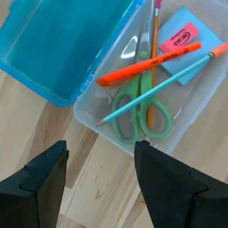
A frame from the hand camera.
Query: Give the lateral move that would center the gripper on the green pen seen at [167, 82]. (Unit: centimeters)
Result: My estimate is 9.1 centimeters to the right.
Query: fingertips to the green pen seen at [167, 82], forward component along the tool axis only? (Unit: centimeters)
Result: About 15.7 centimeters.
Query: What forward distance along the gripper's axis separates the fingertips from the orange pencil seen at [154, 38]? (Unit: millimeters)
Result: Estimated 193 millimeters.
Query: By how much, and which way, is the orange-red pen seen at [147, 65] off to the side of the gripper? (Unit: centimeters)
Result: 6.7 centimeters to the right, approximately.
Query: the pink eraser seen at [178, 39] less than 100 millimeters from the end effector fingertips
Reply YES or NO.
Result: NO
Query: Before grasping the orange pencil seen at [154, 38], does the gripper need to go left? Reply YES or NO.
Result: NO
